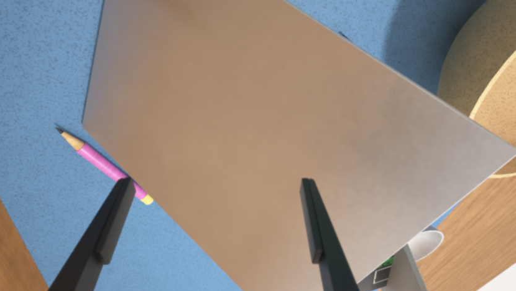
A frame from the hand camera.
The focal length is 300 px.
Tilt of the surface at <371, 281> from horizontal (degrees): 0°
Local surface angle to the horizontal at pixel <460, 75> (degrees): 75°
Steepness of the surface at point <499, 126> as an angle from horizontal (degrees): 58°
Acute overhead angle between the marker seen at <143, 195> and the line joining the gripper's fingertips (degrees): 64°
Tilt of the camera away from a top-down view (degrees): 43°
